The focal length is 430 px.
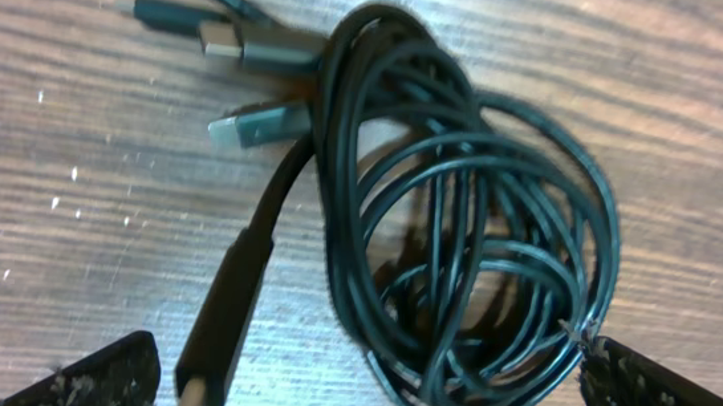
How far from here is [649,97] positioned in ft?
0.485

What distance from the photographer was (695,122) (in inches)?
6.00

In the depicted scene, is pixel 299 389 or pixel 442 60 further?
pixel 299 389

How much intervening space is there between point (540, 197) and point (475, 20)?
60 mm

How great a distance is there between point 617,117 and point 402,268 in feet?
0.304

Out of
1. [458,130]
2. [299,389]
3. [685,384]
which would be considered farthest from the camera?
[299,389]

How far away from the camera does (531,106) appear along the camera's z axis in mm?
143

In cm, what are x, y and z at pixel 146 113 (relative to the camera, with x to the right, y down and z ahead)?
(-6.3, -2.7, 12.9)

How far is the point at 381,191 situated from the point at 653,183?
10.6cm

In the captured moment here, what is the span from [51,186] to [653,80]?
199 millimetres

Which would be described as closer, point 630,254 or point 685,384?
point 685,384

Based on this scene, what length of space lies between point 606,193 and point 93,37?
0.171m

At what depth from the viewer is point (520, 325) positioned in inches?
5.80

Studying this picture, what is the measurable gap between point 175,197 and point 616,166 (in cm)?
15.1

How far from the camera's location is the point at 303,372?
15.5 cm

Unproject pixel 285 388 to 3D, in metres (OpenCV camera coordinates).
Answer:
(-0.027, 0.066, 0.155)

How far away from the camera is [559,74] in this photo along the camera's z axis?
14.2 centimetres

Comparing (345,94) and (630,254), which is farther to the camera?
(630,254)

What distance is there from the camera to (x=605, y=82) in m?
0.145

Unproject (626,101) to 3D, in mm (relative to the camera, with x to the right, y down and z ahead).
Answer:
(93, -36, 147)

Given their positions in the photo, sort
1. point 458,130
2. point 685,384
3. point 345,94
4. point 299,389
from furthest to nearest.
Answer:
point 299,389, point 458,130, point 345,94, point 685,384

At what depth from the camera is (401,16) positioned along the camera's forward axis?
12.2 cm

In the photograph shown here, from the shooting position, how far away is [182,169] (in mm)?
134
